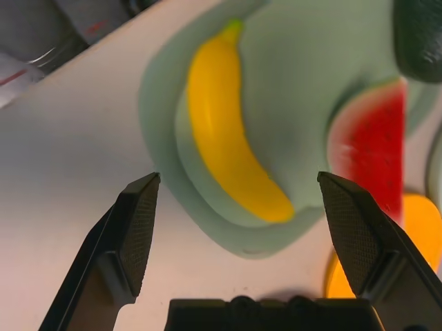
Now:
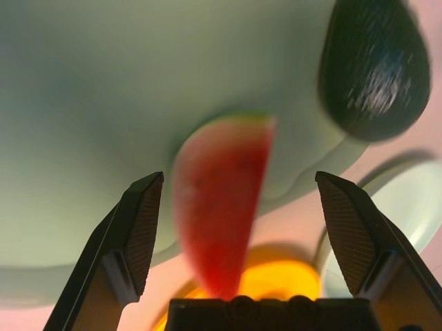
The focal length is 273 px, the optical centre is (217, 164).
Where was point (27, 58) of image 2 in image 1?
[243, 101]
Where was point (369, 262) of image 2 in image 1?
on the gripper
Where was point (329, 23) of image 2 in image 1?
[391, 23]
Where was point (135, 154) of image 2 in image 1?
[299, 144]
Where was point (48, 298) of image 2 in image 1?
[262, 262]
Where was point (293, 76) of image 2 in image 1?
[377, 65]
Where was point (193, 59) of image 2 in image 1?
[320, 74]
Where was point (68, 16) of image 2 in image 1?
[259, 71]
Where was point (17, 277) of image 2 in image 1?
[245, 248]
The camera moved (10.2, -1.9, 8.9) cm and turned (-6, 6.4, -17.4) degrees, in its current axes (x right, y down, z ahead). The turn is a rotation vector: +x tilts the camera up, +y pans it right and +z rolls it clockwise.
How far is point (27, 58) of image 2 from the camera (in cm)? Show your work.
Same point in image 1: (243, 101)
Lens distortion: small
Without the rotation = (243, 101) rotated by (6, -6.4, 17.4) degrees = (236, 77)
Disparity in x = 236 - 27 = 209 px
Pixels from centre = 236 - 217 = 19 px
Depth = (focal length * move right - pixels from centre * move ahead) / disparity = (273 * 10.2 - 19 * 8.9) / 209 = (2784.6 - 169.1) / 209 = 2615.5 / 209 = 12.5 cm
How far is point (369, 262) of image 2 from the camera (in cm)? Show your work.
Same point in image 1: it moves with the camera, so can't triangulate
Estimated depth ~ 8.0 cm
